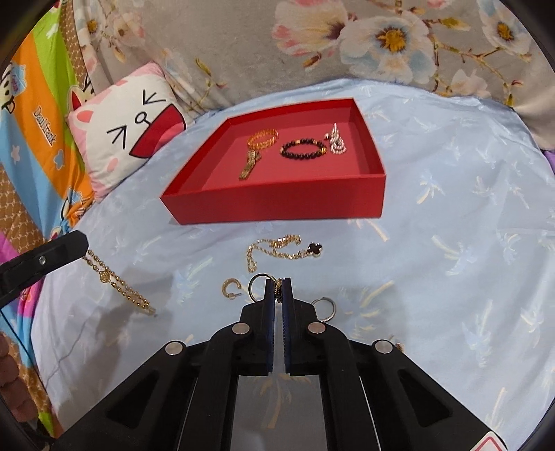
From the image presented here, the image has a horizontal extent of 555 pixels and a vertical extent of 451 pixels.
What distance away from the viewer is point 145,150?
47.1 centimetres

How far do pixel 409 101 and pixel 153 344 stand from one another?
1.748 ft

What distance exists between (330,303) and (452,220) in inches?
5.98

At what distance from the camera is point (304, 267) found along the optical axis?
0.587 feet

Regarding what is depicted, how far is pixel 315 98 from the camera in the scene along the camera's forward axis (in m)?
0.385

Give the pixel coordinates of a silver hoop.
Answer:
[324, 308]

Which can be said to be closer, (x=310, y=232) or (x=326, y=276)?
(x=326, y=276)

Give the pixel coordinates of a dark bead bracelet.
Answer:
(302,150)

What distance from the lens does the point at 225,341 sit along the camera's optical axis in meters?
0.069

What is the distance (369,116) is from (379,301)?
333 mm

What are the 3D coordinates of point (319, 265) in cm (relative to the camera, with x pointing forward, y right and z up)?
(17.7, 3.4, -2.7)

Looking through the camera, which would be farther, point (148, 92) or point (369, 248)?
point (148, 92)

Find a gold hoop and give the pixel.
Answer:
(229, 288)

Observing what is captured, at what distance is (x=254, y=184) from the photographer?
188 mm

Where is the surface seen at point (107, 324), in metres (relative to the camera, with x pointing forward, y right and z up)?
(0.180, -0.208, -0.110)

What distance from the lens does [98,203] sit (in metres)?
0.446

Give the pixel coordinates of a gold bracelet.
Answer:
(262,138)

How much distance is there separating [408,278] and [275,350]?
0.380 ft

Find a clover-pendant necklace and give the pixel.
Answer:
(314, 248)

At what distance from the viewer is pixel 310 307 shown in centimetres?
9.5

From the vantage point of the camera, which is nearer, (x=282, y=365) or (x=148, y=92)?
(x=282, y=365)

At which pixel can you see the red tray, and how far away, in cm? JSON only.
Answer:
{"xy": [277, 204], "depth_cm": 20.3}

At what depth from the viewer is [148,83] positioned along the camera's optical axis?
433mm
